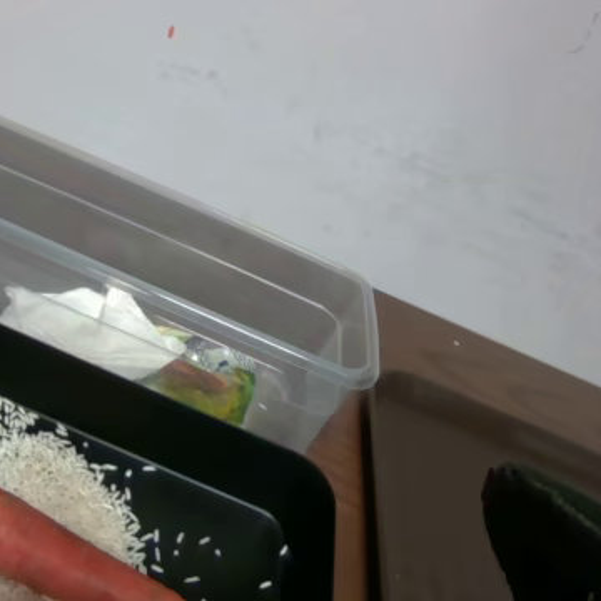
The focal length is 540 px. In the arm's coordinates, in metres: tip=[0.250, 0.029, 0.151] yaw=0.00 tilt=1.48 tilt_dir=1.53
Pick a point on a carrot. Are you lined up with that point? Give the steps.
Carrot: at (24, 548)
Going straight down, the gripper lands: below the picture
Gap right in the picture ≈ -0.031 m
Gap up in the picture ≈ 0.066 m
Picture right, in the arm's axes = (cos(yaw), sin(yaw)) = (cos(0.00), sin(0.00)) = (1.000, 0.000)
Picture up, in the arm's axes = (-sin(yaw), cos(yaw)) = (0.000, 1.000)
Move = gap right × picture right + gap up × picture up = -0.031 × (1.000, 0.000) + 0.066 × (0.000, 1.000) = (-0.031, 0.066) m
New position = tip + move = (0.250, 0.029) + (-0.031, 0.066) = (0.219, 0.095) m
Length of the move = √((-0.031)² + 0.066²) = 0.073 m
Lined up (within 0.02 m)? 0.073 ≥ 0.02, so no
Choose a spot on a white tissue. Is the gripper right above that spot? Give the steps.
White tissue: at (95, 324)
Going straight down, the gripper lands: below the picture
Gap right in the picture ≈ -0.034 m
Gap up in the picture ≈ 0.190 m
Picture right, in the arm's axes = (cos(yaw), sin(yaw)) = (cos(0.00), sin(0.00)) = (1.000, 0.000)
Picture up, in the arm's axes = (-sin(yaw), cos(yaw)) = (0.000, 1.000)
Move = gap right × picture right + gap up × picture up = -0.034 × (1.000, 0.000) + 0.190 × (0.000, 1.000) = (-0.034, 0.190) m
New position = tip + move = (0.250, 0.029) + (-0.034, 0.190) = (0.216, 0.219) m
Length of the move = √((-0.034)² + 0.190²) = 0.193 m
Lined up (within 0.02 m)? 0.193 ≥ 0.02, so no
